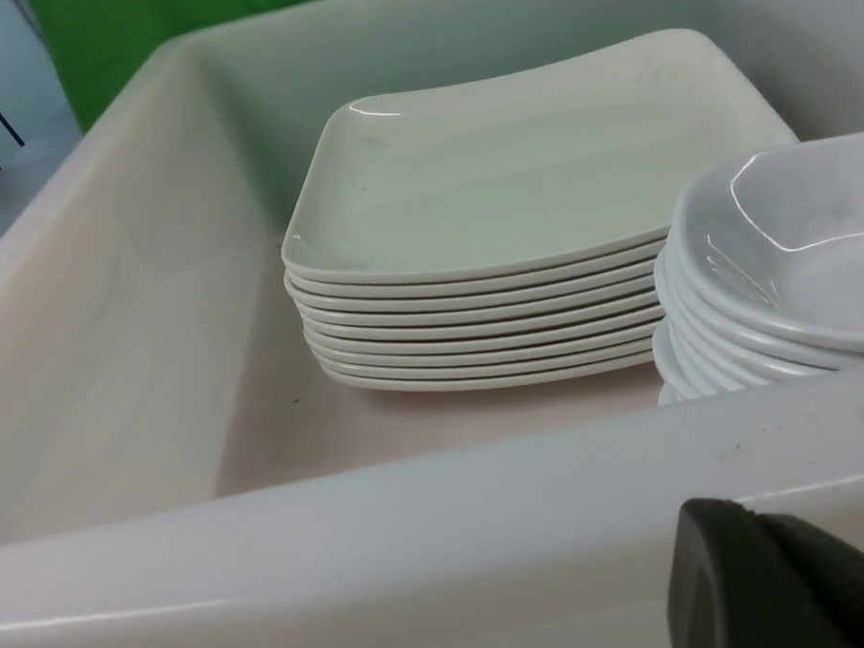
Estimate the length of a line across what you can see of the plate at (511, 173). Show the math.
Actual size: about 23.0 cm
Edge pixels: (291, 220), (774, 111)
Size in the image = sqrt((774 - 291)^2 + (220 - 111)^2) = 495 px
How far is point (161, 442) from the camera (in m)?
0.348
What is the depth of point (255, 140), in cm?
58.1
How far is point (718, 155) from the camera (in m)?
0.407
